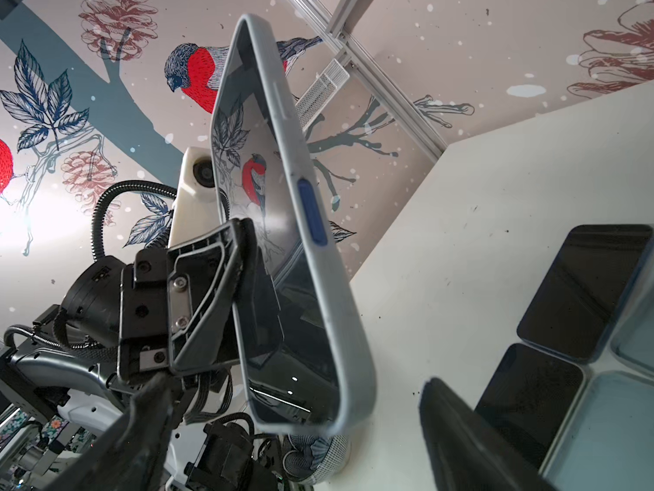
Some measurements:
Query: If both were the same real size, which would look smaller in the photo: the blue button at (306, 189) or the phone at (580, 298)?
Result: the phone
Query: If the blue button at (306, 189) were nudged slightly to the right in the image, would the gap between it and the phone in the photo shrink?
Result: yes
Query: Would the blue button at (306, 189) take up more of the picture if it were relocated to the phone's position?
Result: no
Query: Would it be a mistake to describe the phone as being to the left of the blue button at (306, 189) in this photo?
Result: yes
